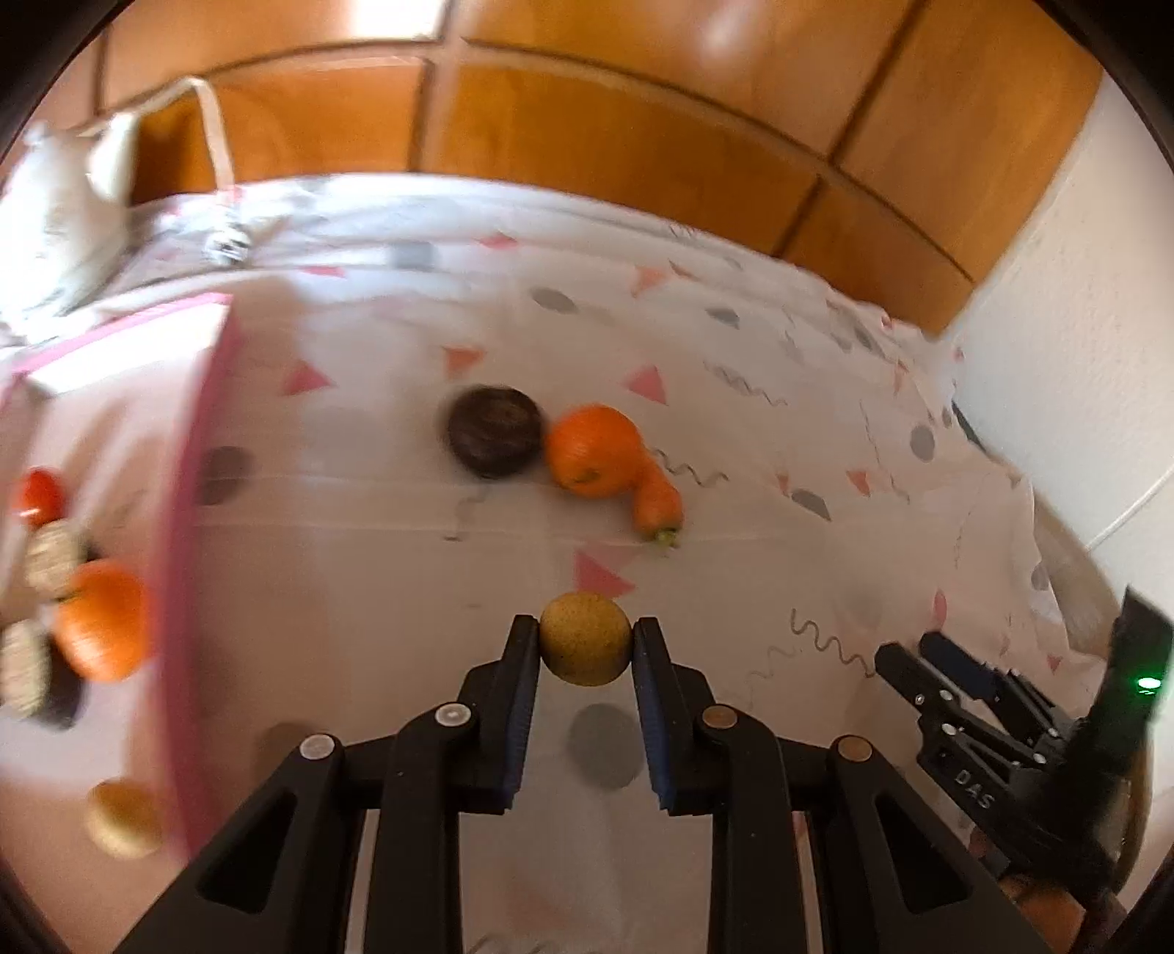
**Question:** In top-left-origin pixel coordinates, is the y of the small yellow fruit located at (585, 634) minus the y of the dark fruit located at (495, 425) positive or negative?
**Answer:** Positive.

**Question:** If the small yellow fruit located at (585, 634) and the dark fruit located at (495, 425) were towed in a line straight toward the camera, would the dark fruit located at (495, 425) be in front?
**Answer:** No.

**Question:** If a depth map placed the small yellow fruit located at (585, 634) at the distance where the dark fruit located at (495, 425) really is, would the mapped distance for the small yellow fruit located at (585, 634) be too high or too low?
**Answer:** Too high.

